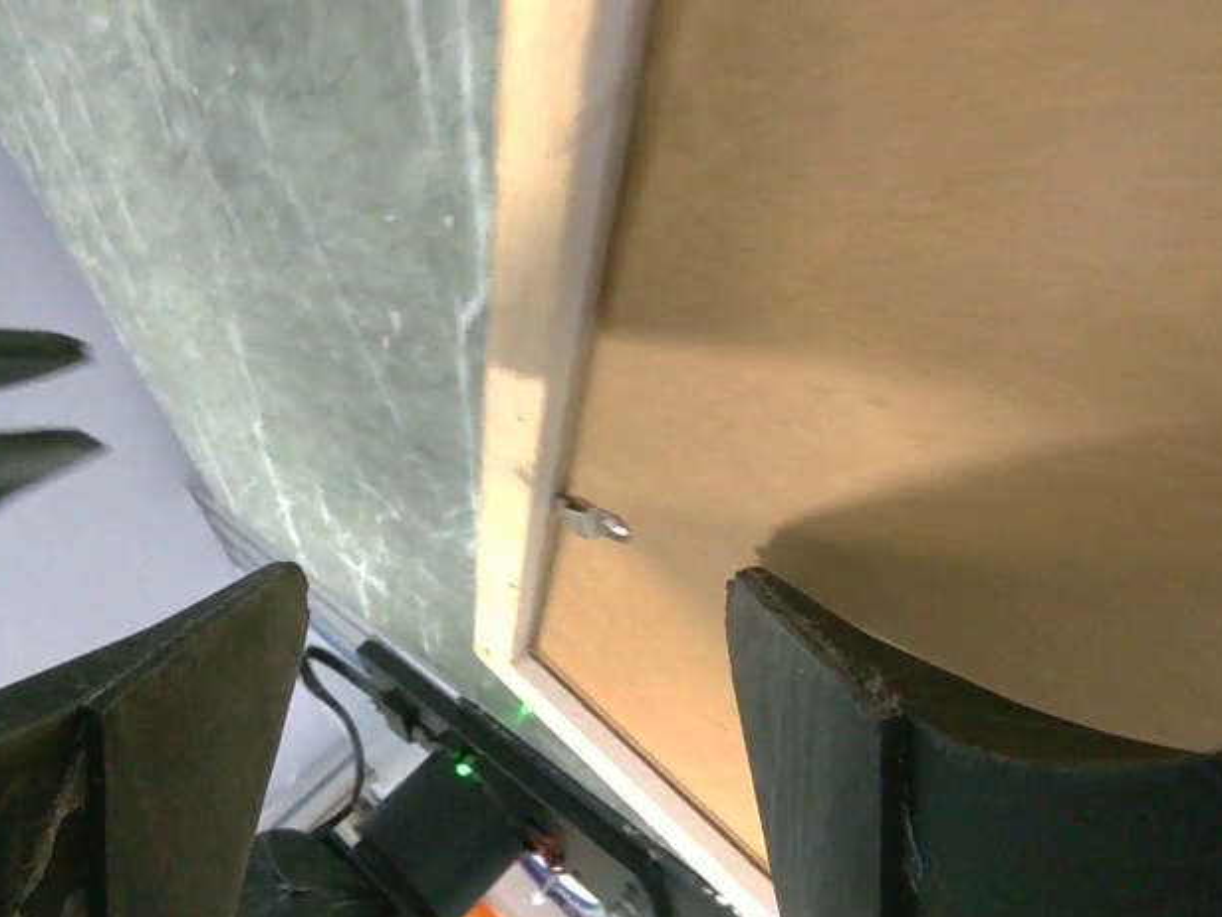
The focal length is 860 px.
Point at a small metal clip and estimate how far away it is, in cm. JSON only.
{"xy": [594, 524], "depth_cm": 18.6}
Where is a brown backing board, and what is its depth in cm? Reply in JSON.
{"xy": [980, 382], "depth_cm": 10.4}
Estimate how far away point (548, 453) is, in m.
0.17
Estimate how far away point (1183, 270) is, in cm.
8.2
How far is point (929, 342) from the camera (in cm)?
10.6
